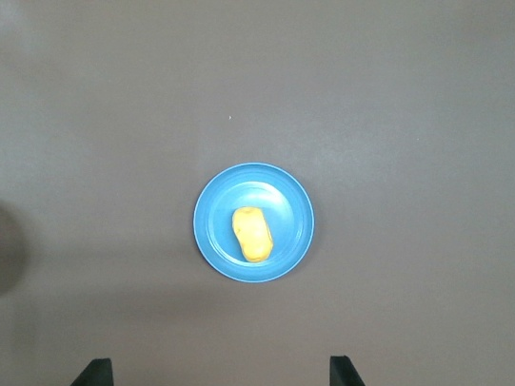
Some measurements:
The plate is approximately 19.8cm in width.
The plate appears at a camera distance of 61.4cm.
